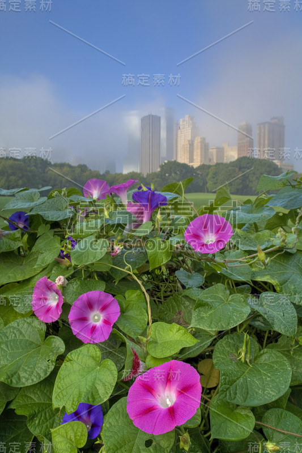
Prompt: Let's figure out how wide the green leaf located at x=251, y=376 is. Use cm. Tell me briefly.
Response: It measures about 7.8 cm.

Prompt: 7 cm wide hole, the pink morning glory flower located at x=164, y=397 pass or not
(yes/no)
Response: yes

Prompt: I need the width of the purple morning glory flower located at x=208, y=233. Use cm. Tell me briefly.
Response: 5.5 cm, roughly.

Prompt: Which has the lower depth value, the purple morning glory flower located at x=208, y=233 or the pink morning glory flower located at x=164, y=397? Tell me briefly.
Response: The pink morning glory flower is nearer.

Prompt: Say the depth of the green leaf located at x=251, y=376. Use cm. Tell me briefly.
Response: Around 38.5 cm.

